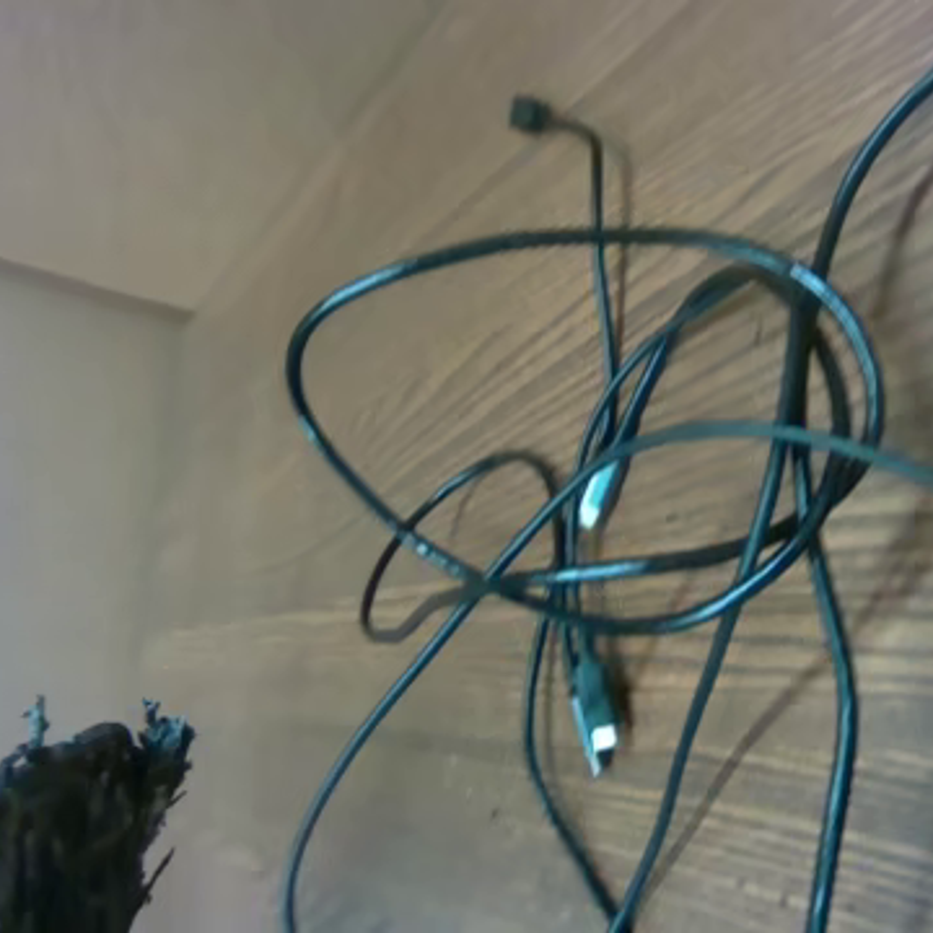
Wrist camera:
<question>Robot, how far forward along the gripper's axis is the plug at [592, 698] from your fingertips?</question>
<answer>The plug at [592, 698] is 17.0 cm ahead.</answer>
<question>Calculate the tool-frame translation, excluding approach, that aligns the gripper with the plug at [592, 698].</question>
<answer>Go 0.5 cm right and 13.3 cm down.</answer>
